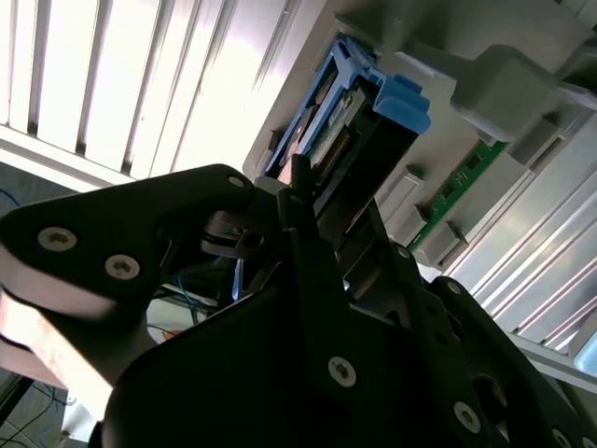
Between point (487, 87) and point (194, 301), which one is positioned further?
point (194, 301)

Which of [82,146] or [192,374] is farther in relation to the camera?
[82,146]

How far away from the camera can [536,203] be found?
1.068ft

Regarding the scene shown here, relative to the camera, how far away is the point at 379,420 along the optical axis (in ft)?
0.22

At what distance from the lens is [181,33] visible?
265mm

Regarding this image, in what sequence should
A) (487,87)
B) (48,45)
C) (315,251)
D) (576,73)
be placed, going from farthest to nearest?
(48,45) → (576,73) → (487,87) → (315,251)

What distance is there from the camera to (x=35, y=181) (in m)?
1.26

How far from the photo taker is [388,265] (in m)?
0.12

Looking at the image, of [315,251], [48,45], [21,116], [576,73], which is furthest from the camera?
[21,116]

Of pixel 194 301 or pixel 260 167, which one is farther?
pixel 194 301

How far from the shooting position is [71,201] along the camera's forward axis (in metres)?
0.08

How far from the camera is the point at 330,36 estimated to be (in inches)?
10.08

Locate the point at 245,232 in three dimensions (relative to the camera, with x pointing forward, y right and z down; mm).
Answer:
(113, -16, 3)

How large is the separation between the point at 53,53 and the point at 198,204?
0.27m

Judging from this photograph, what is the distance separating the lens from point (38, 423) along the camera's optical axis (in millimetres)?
1788

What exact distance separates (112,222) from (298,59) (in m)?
0.23

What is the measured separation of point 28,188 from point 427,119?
59.78 inches

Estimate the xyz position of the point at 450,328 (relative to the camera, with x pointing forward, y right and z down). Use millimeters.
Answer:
(91, 38, 26)

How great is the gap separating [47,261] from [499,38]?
0.29 meters

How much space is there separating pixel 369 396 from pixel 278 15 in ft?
0.86

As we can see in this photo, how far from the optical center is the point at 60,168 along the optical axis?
32.4cm

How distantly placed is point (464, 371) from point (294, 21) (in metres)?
0.25

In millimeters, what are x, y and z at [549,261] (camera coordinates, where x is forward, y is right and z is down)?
(358, 247, 39)
